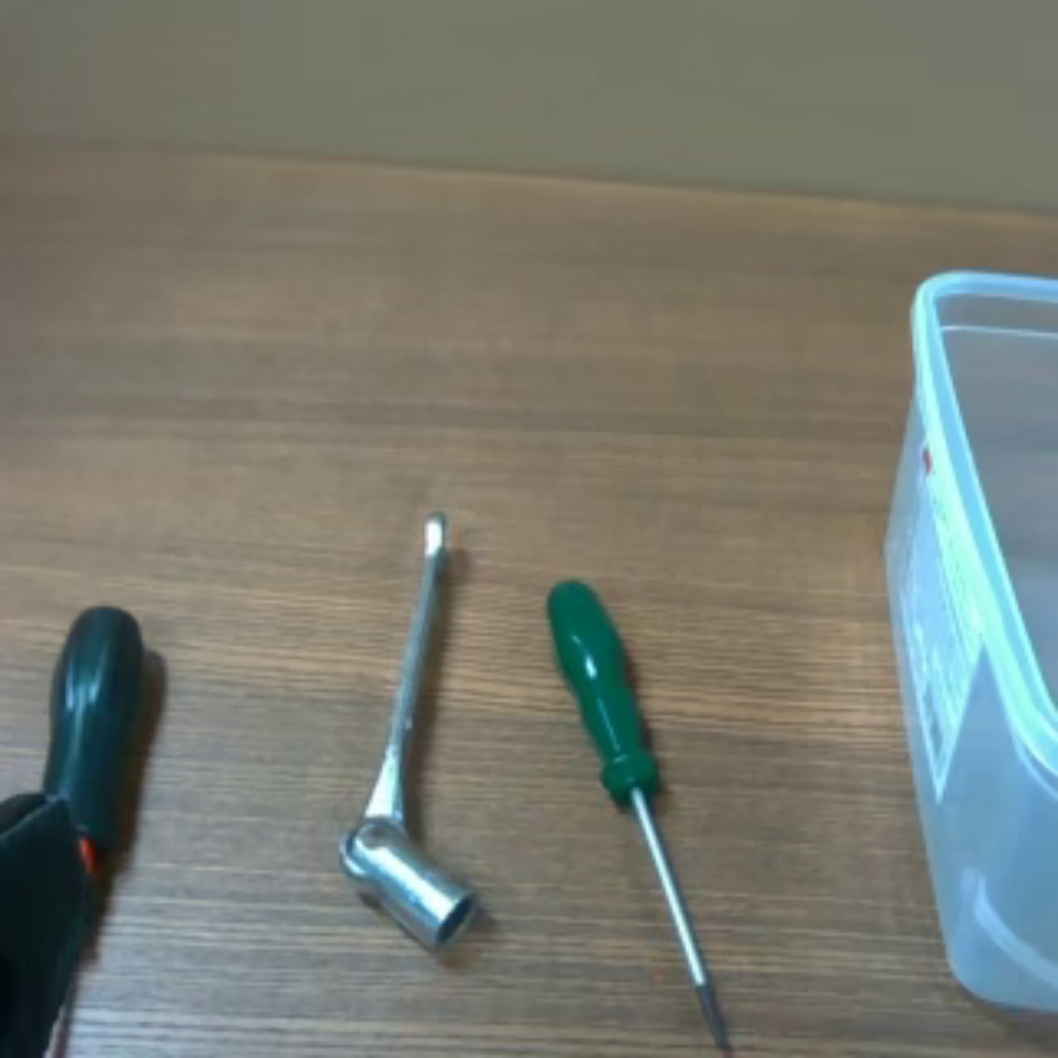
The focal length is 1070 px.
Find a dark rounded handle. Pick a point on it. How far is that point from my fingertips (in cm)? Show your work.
Where the fingertips would meet: at (588, 845), depth ≈ 9.5 cm
Dark rounded handle: at (103, 650), depth ≈ 28.5 cm
Ahead = object depth − fingertip depth = 28.5 − 9.5 = 19.0 cm
Right of the fingertips ≈ -13.2 cm
Down from the fingertips ≈ 1.6 cm
Straight-line distance = √(ahead² + right² + down²) = √(19.0² + (-13.2)² + 1.6²) = 23.2 cm
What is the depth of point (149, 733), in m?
0.292
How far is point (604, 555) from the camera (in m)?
0.357
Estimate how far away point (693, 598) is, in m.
0.344
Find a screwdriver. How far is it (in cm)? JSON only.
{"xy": [585, 634], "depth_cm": 31.0}
